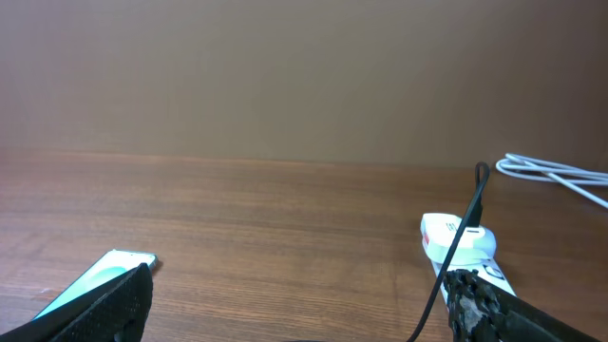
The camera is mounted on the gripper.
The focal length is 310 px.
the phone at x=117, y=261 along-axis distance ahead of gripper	21cm
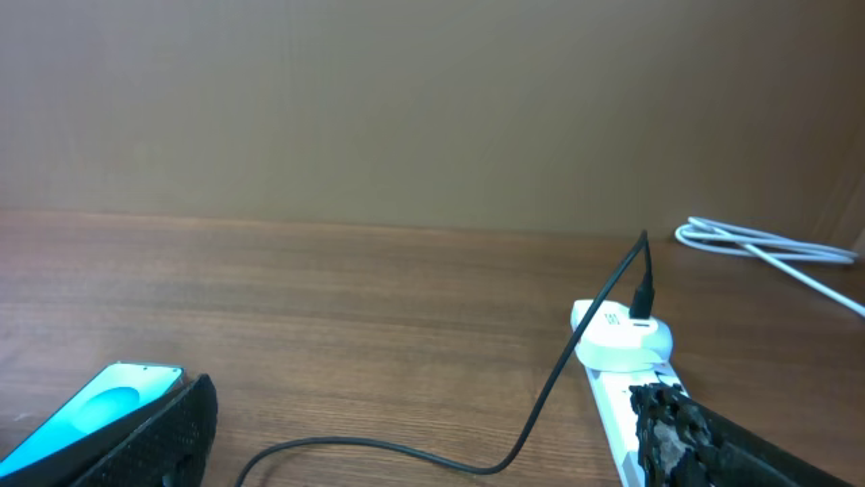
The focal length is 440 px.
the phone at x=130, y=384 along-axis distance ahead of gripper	19cm
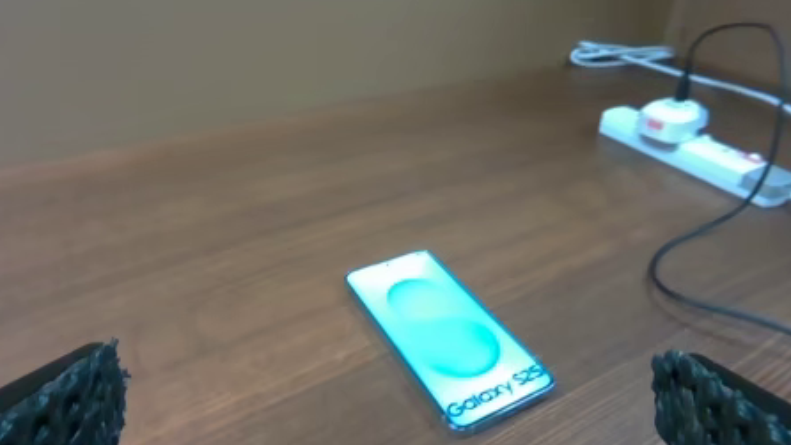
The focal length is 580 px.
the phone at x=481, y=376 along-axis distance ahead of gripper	17cm
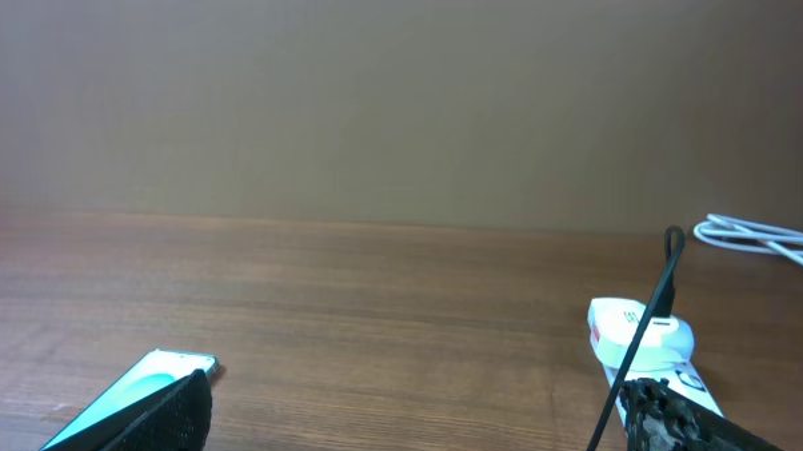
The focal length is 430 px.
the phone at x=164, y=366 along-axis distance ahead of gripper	21cm
